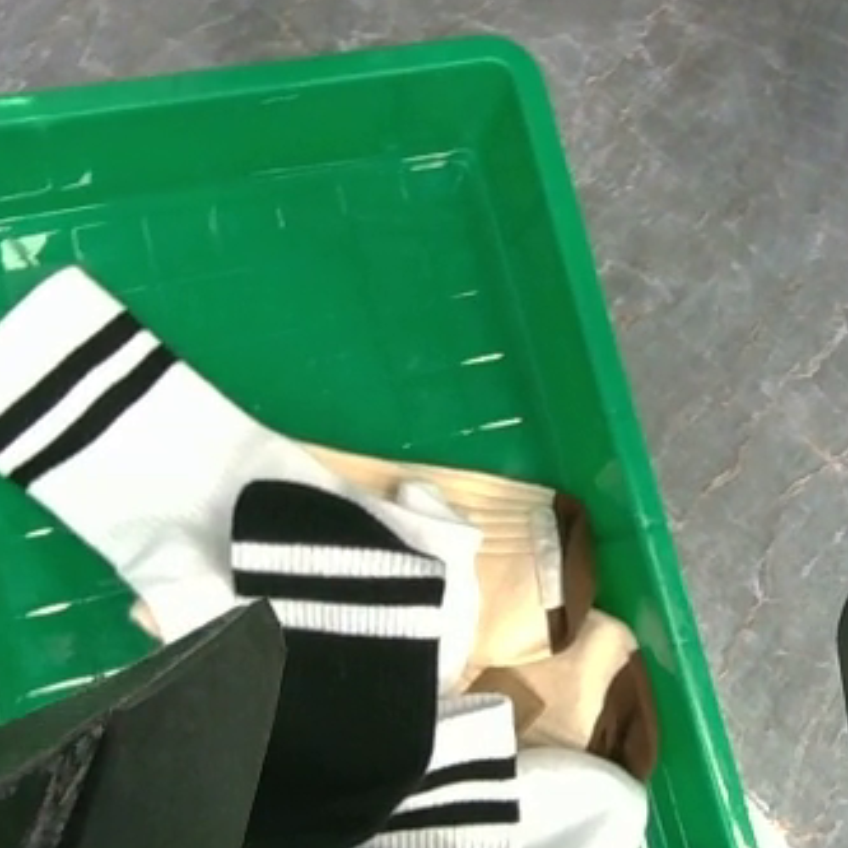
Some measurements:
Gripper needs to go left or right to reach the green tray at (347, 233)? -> I'd say left.
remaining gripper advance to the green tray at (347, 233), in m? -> 0.251 m along the approach axis.
